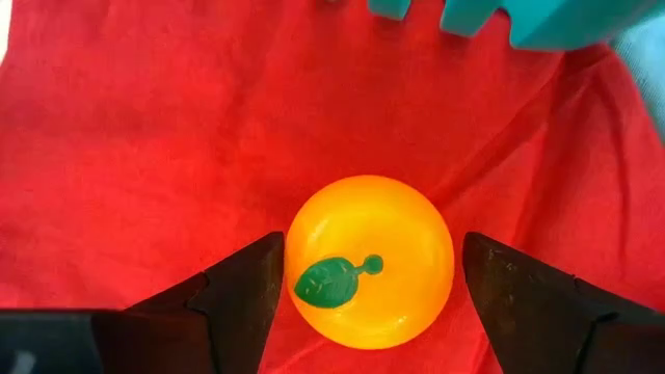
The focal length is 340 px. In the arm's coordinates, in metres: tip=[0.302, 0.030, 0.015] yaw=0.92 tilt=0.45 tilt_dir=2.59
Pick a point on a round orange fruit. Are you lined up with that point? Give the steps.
Round orange fruit: at (368, 261)
Where the gripper would land: (366, 249)
Offset right in the picture ≈ 0.000 m
Offset up in the picture ≈ -0.002 m
Picture right, in the arm's axes = (cos(yaw), sin(yaw)) = (cos(0.92), sin(0.92)) = (0.606, 0.796)
Picture up, in the arm's axes = (-sin(yaw), cos(yaw)) = (-0.796, 0.606)
Move = offset right × picture right + offset up × picture up = 0.000 × (0.606, 0.796) + (-0.002) × (-0.796, 0.606) = (0.002, -0.001) m
Goal = tip + move = (0.302, 0.030) + (0.002, -0.001) = (0.304, 0.029) m
Distance to move = √(0.002² + (-0.001)²) = 0.002 m
Lined up (within 0.02 m)? 0.002 < 0.02, so yes
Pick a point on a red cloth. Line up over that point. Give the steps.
Red cloth: at (192, 108)
Where the gripper would land: (366, 249)
Offset right in the picture ≈ -0.068 m
Offset up in the picture ≈ 0.055 m
Picture right, in the arm's axes = (cos(yaw), sin(yaw)) = (cos(0.92), sin(0.92)) = (0.606, 0.796)
Picture up, in the arm's axes = (-sin(yaw), cos(yaw)) = (-0.796, 0.606)
Move = offset right × picture right + offset up × picture up = -0.068 × (0.606, 0.796) + 0.055 × (-0.796, 0.606) = (-0.085, -0.021) m
Goal = tip + move = (0.302, 0.030) + (-0.085, -0.021) = (0.217, 0.009) m
Distance to move = √((-0.085)² + (-0.021)²) = 0.088 m
Lined up before the move (within 0.02 m)? 0.088 ≥ 0.02, so no
